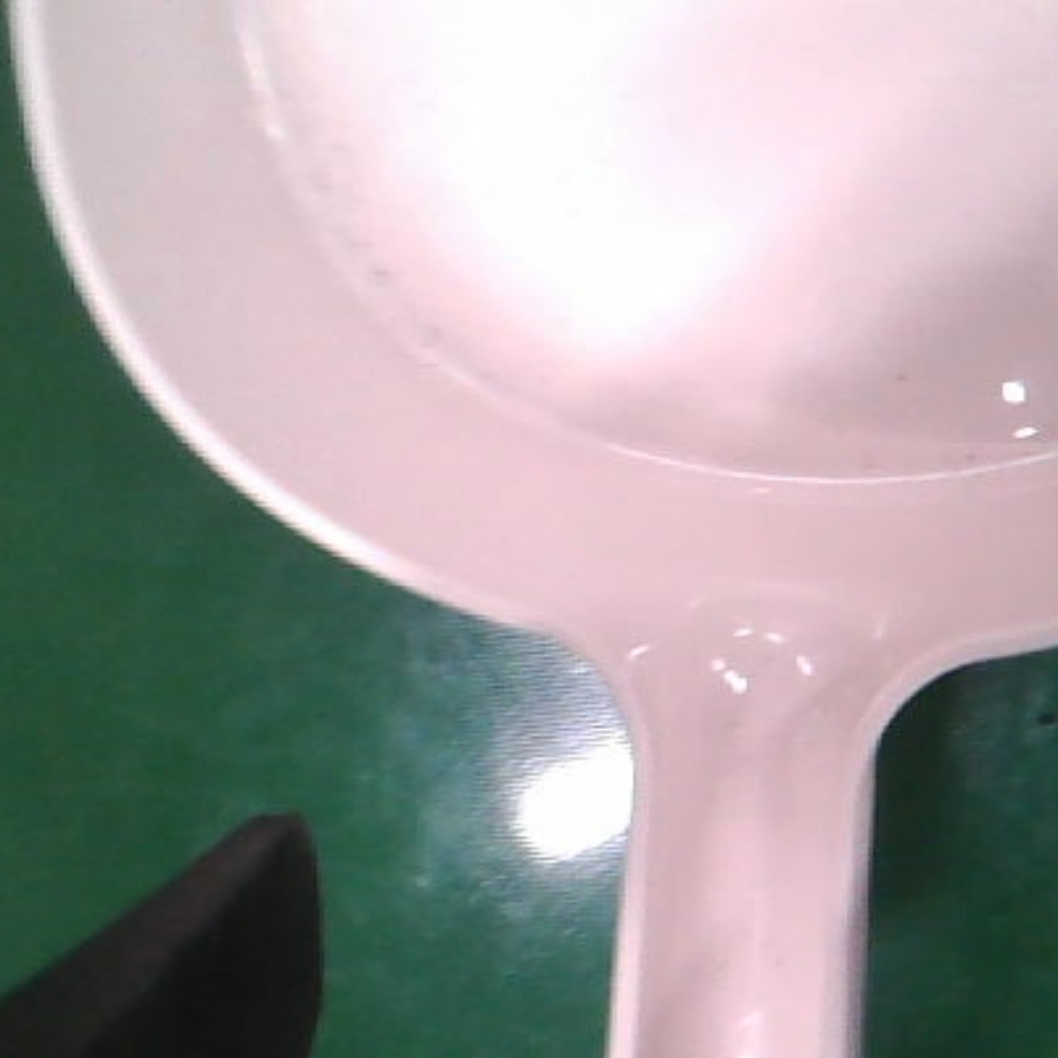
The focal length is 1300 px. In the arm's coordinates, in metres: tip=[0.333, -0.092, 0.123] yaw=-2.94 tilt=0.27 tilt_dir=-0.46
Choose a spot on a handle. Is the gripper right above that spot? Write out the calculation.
Handle: at (740, 956)
Spot straight below the gripper: (772, 774)
Offset right in the image ≈ -0.002 m
Offset up in the image ≈ -0.021 m
Image right, in the arm's axes = (cos(yaw), sin(yaw)) = (cos(-2.94), sin(-2.94)) = (-0.980, -0.200)
Image up, in the arm's axes = (-sin(yaw), cos(yaw)) = (0.200, -0.980)
Move = offset right * image right + offset up * image up = -0.002 * (-0.980, -0.200) + (-0.021) * (0.200, -0.980) = (-0.002, 0.021) m
Goal = tip + move = (0.333, -0.092) + (-0.002, 0.021) = (0.331, -0.071) m
Distance to move = sqrt((-0.002)^2 + 0.021^2) = 0.021 m
Lined up (within 0.02 m)? 0.021 >= 0.02, so no
